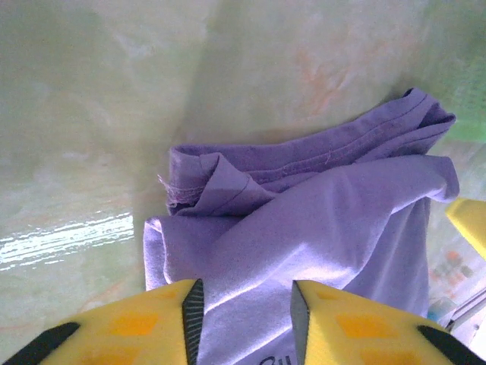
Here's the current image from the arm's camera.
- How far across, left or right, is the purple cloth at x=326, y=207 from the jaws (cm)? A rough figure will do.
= right 4
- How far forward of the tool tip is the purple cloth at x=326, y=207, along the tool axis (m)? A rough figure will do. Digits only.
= 0.05
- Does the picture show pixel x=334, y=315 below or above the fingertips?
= below
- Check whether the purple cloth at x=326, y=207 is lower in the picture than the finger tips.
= no
